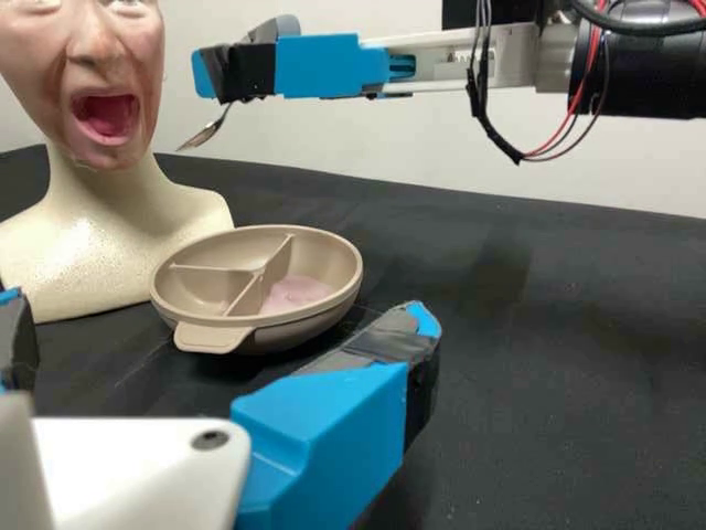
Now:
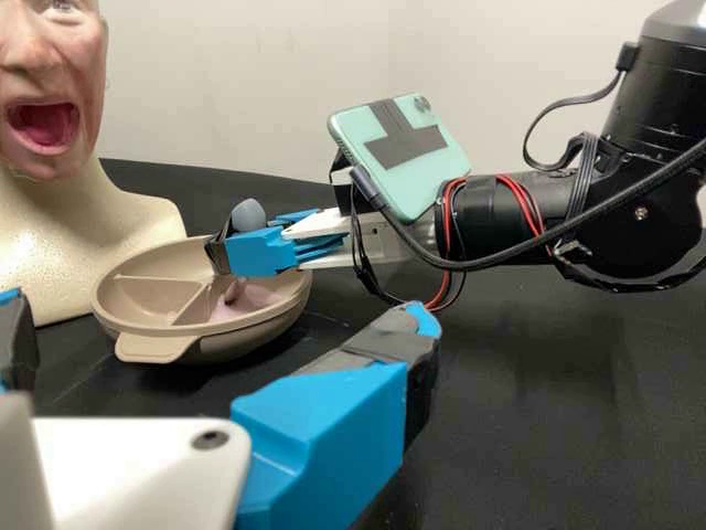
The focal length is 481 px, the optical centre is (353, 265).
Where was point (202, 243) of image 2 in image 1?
[249, 233]
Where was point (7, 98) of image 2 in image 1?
[73, 90]
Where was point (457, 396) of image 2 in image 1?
[514, 395]
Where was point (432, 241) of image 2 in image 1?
moved
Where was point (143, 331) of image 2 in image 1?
[199, 321]
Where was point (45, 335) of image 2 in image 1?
[104, 320]
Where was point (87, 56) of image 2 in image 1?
[149, 48]
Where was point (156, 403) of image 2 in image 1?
[211, 391]
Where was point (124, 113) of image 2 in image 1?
[169, 106]
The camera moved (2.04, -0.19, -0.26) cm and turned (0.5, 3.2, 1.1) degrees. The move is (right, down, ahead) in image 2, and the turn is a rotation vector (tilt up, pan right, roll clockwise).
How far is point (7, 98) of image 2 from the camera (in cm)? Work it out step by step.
Same point in image 1: (73, 90)
Lens distortion: small
With the camera's turn undone = (73, 90) rotated by (-0.5, -3.2, -1.1) degrees = (33, 94)
Disparity in x = 33 − 7 = 26 px
Pixels from centre = 33 − 353 = -320 px
Depth = (focal length × move right − pixels from centre × move ahead) / disparity = (481 × 2.04 − (-320) × (-0.26)) / 26 = (981.24 − 83.2) / 26 = 898.04 / 26 = 34.5 cm
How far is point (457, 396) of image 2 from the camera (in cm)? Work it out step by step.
Same point in image 1: (514, 395)
Lens distortion: small
With the camera's turn undone = (514, 395) rotated by (-0.5, -3.2, -1.1) degrees = (487, 394)
Disparity in x = 487 − 457 = 30 px
Pixels from centre = 487 − 353 = 134 px
Depth = (focal length × move right − pixels from centre × move ahead) / disparity = (481 × 2.04 − 134 × (-0.26)) / 30 = (981.24 − (-34.84)) / 30 = 1016.08 / 30 = 33.9 cm
